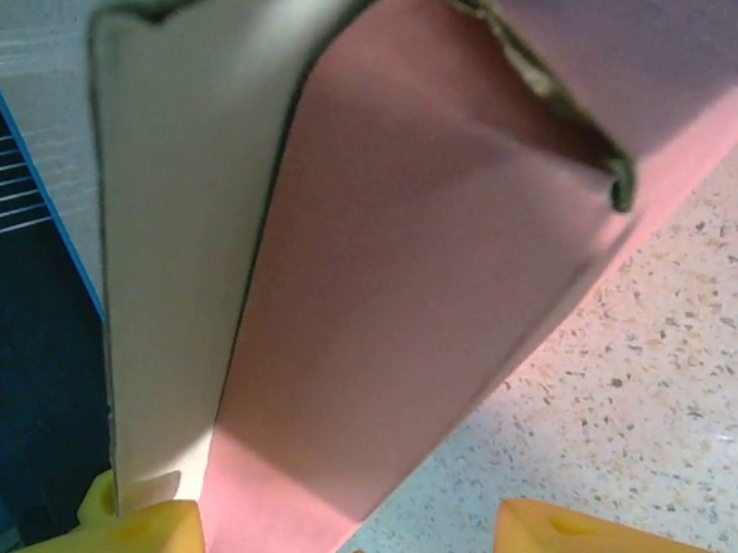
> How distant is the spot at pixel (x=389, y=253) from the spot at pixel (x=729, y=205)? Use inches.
5.1 in.
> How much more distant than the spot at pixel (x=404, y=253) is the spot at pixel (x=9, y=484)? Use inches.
21.0 in.
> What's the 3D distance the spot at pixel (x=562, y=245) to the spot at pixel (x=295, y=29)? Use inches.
1.2 in.
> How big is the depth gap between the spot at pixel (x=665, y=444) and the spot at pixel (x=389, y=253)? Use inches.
4.9 in.
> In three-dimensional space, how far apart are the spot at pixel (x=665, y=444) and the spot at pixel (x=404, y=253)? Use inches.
6.5 in.
